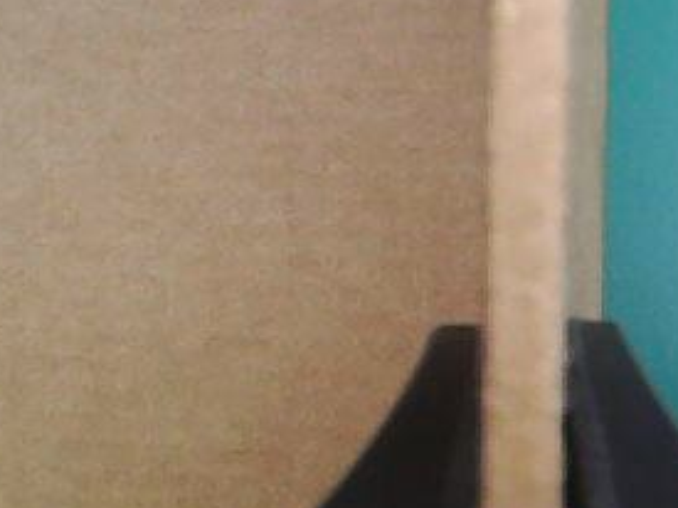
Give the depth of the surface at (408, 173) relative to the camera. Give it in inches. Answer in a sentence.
The surface at (408, 173) lies at roughly 8 inches from the camera.
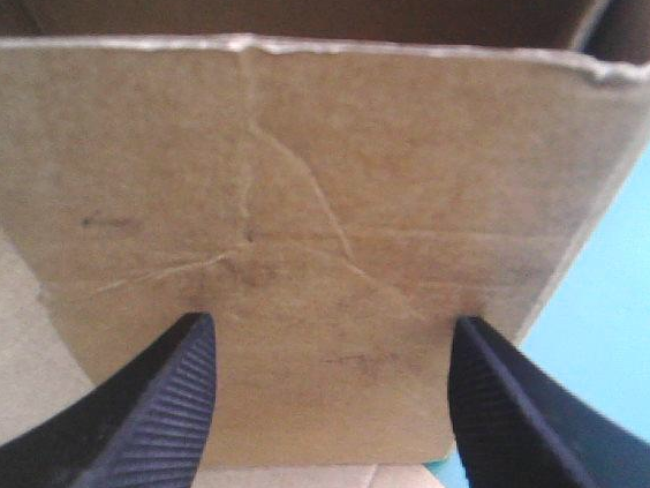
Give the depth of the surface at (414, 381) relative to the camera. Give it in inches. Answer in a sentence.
The surface at (414, 381) lies at roughly 6 inches from the camera.
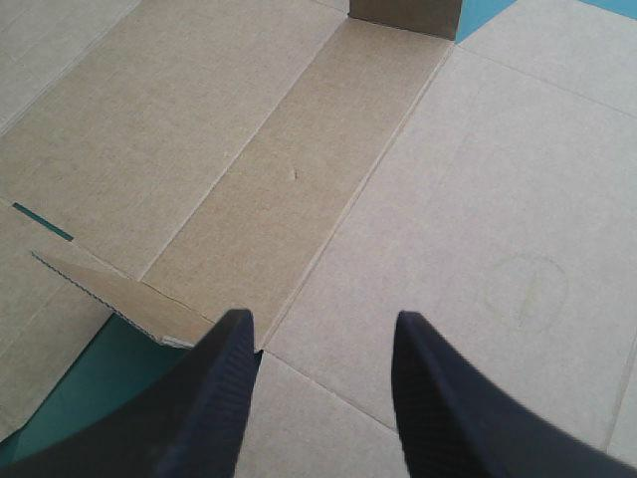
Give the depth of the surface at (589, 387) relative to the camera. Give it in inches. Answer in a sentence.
The surface at (589, 387) lies at roughly 11 inches from the camera.
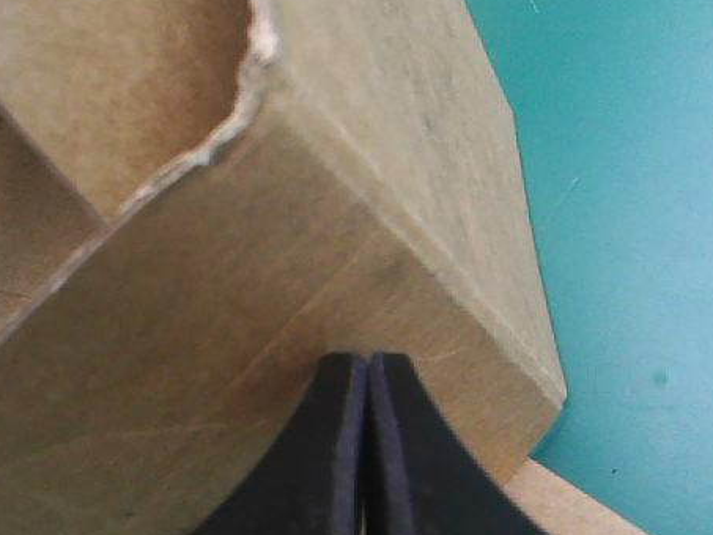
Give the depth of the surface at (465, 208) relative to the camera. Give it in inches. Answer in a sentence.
The surface at (465, 208) lies at roughly 6 inches from the camera.
